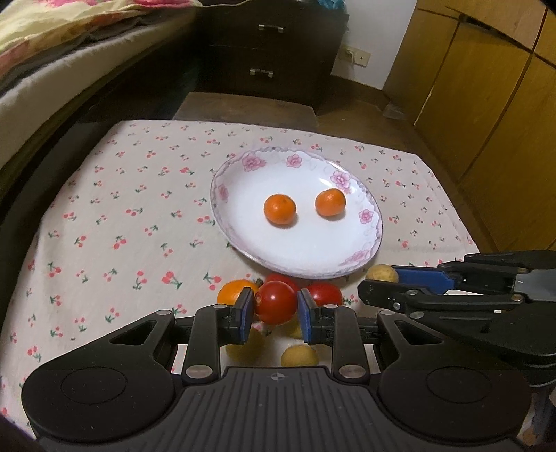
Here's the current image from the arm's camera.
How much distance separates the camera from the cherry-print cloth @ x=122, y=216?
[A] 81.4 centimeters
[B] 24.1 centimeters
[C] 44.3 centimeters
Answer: [B] 24.1 centimeters
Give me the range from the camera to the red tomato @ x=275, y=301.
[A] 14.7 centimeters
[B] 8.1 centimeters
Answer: [A] 14.7 centimeters
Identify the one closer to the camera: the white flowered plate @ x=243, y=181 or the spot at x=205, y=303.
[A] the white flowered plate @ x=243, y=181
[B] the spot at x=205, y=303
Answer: [B] the spot at x=205, y=303
